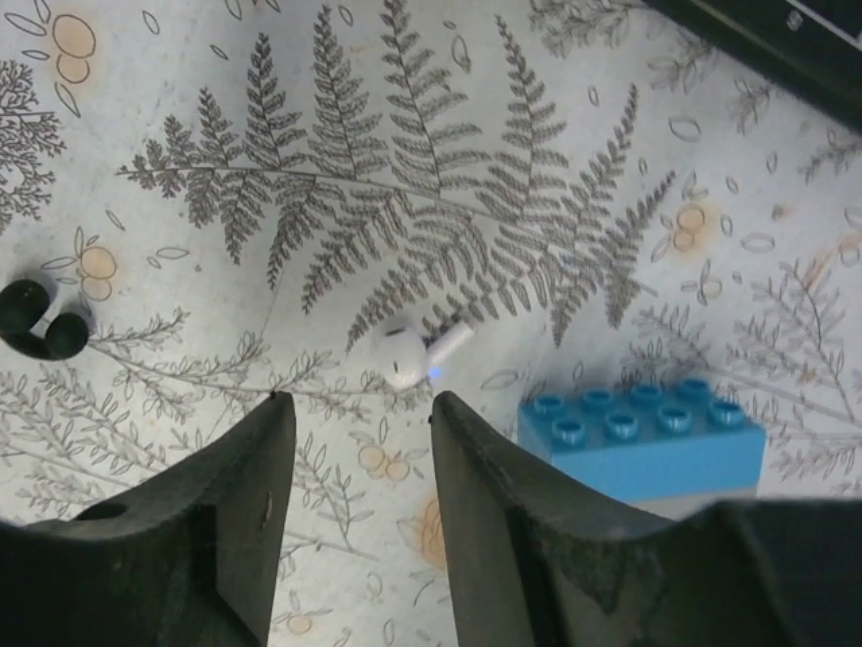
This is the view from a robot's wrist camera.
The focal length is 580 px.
Query: How far is the white earbud near [408, 357] beyond where the jaws currently end, along the gripper axis?
[a] 1.2 inches [b] 0.6 inches
Result: a
Query: Does the white earbud near [408, 357] lie left or right of the jaws?
[a] left [b] right
Result: b
Query: side-to-side offset of the blue block near [651, 441] from fingertips
[a] 3.3 inches to the left [b] 3.3 inches to the right
Result: b
